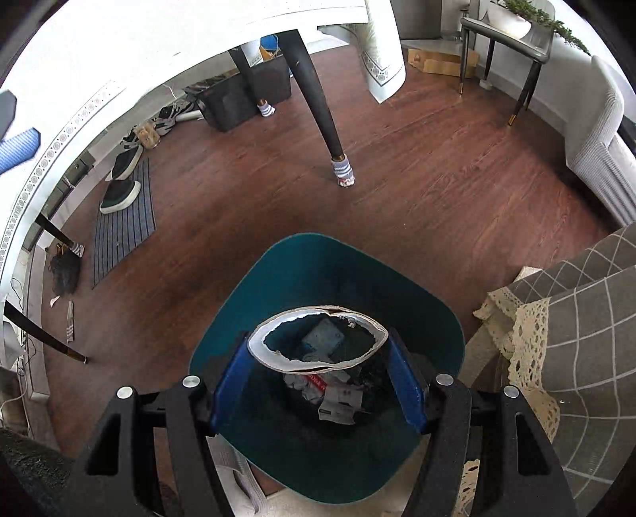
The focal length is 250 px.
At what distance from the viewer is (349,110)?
78.7 cm

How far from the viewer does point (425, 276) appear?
0.499 m

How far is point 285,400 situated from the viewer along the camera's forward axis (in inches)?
16.25

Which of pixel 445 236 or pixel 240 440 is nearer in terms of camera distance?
pixel 240 440

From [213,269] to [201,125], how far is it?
0.805m

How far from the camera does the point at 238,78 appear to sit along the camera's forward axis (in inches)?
25.88

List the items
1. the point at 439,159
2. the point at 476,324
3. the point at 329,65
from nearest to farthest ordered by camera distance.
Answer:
the point at 476,324, the point at 439,159, the point at 329,65

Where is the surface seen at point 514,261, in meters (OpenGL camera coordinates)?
(0.504, 0.018, -0.475)

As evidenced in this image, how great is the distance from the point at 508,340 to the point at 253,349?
39.5cm

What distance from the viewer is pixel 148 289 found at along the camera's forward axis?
0.585m

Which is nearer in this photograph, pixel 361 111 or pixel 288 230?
pixel 288 230

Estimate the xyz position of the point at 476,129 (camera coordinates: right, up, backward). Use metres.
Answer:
(0.623, 0.542, -0.690)

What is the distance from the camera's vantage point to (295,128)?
773 millimetres

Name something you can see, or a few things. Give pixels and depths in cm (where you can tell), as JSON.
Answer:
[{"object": "bin", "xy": [294, 255], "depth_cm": 26.6}, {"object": "striped sock", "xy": [342, 173], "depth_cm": 59.0}, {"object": "torn cardboard ring", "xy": [318, 342]}]

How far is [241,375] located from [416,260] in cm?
49.8

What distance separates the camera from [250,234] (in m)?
0.606

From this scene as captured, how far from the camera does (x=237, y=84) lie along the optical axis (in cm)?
67.7

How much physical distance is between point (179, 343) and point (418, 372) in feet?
1.934
